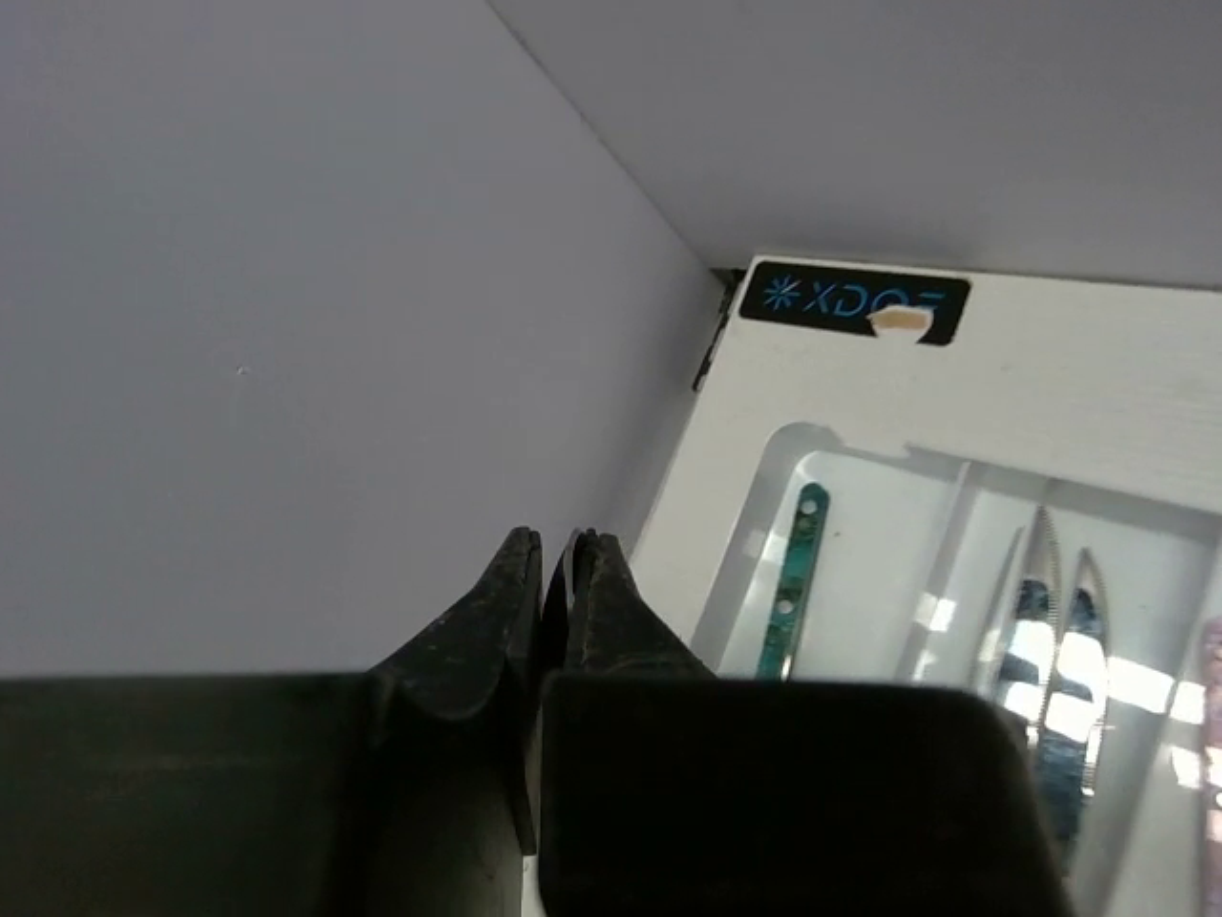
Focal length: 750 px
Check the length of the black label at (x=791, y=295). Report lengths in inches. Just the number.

4.3

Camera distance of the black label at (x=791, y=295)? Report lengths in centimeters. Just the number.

38.5

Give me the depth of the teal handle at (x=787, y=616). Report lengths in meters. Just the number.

0.328

